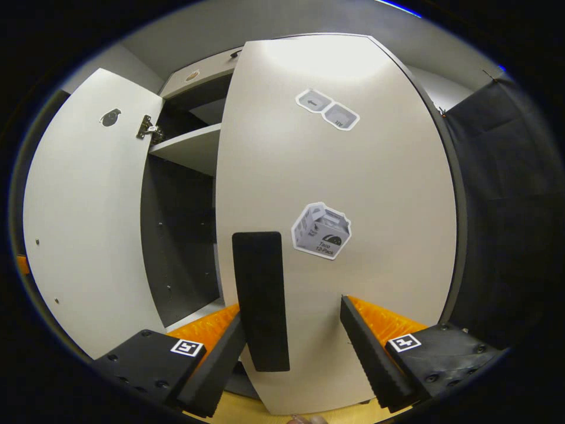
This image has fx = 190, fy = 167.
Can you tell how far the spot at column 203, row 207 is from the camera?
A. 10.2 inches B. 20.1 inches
B.
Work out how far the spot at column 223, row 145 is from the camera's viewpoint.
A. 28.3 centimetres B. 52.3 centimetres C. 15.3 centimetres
C.
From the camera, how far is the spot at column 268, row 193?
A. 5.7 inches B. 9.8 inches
A.
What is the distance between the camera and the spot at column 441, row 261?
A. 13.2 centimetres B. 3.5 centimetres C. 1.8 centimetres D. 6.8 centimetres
A.
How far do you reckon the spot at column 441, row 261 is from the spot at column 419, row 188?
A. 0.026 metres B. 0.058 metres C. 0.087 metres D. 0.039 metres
C.
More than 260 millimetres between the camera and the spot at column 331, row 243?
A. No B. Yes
A.
